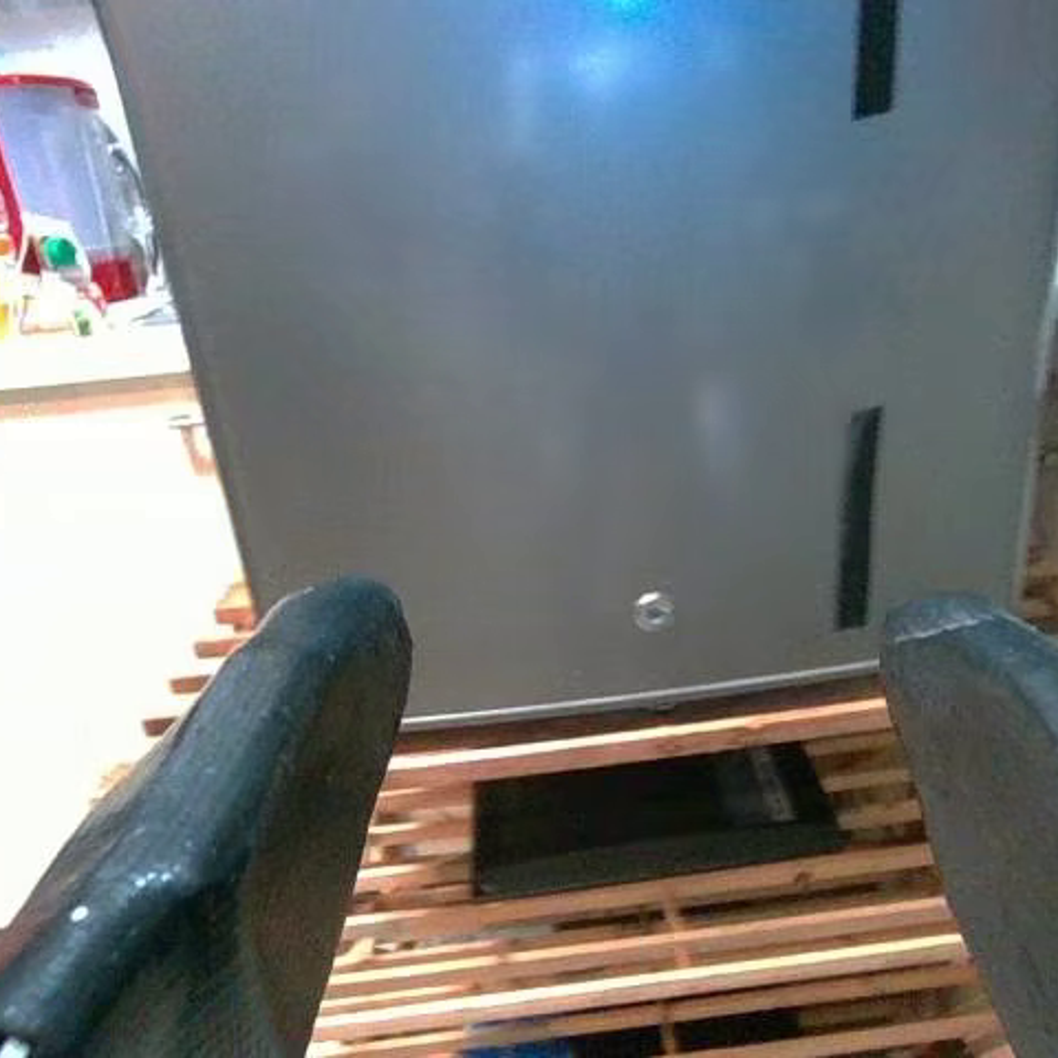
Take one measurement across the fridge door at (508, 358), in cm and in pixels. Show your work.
True size: about 39.4 cm
Opposite edges: (192, 358), (1045, 358)
Size in pixels = 1045 - 192 = 853 px
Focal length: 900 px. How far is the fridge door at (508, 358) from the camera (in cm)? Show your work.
Distance from the camera = focal length * true size / size in pixels = 900 * 39.4 / 853 = 41.6 cm
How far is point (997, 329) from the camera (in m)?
0.415
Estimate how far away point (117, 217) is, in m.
0.978
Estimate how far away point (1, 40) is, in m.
0.952
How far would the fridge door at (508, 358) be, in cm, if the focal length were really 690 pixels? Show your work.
Distance from the camera = focal length * true size / size in pixels = 690 * 39.4 / 853 = 31.9 cm
